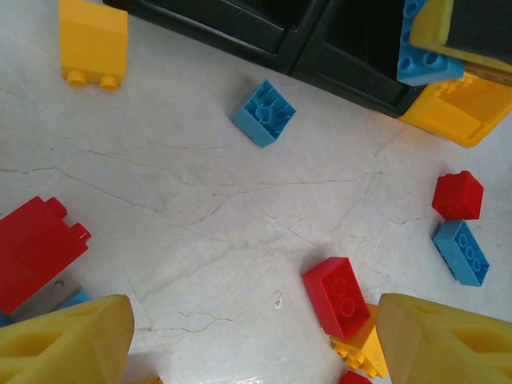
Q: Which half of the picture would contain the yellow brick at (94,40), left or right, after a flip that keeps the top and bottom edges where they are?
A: right
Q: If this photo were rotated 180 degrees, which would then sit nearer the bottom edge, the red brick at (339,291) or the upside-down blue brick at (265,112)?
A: the upside-down blue brick
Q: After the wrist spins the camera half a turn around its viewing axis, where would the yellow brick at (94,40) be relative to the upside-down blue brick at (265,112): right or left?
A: right
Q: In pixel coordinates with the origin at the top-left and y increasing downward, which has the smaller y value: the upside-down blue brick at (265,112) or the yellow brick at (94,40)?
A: the yellow brick
